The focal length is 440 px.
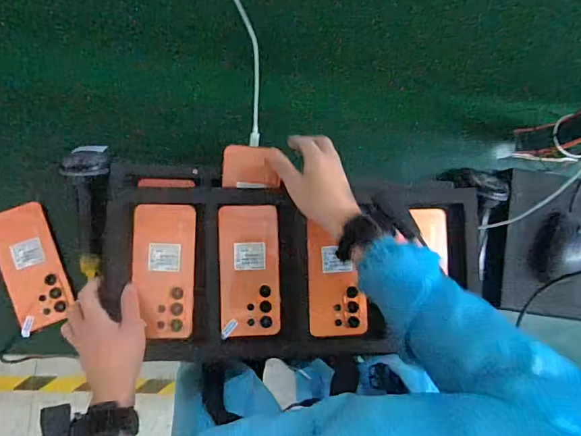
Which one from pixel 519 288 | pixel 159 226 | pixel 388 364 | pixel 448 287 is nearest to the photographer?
pixel 448 287

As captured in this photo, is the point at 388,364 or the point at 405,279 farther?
the point at 388,364

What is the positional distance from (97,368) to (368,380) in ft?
0.99

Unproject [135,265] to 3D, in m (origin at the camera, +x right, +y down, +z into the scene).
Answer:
(-0.195, 0.060, 0.557)

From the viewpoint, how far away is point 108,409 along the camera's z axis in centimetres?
46.5

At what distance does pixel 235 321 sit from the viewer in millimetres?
569

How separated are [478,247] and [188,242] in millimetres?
394

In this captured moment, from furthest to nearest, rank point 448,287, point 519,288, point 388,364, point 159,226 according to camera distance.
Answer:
point 519,288 → point 159,226 → point 388,364 → point 448,287

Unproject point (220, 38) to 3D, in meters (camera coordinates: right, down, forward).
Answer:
(-0.089, -0.229, 0.561)

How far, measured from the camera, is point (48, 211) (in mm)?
617

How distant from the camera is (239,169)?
0.59 m

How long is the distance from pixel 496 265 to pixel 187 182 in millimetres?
478

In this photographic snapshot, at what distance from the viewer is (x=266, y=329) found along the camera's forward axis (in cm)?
57.2

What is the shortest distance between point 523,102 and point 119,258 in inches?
24.62

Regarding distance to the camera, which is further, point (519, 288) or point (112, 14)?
point (519, 288)

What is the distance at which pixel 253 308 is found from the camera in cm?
57.2

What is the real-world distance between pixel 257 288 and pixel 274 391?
0.13 meters

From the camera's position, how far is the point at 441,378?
0.41 metres

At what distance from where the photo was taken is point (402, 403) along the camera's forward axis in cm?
36.9

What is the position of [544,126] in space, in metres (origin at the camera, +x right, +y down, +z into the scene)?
(0.380, -0.137, 0.660)

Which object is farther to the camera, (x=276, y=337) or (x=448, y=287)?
(x=276, y=337)

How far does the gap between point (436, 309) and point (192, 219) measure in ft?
1.04

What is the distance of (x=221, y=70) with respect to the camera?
575 millimetres
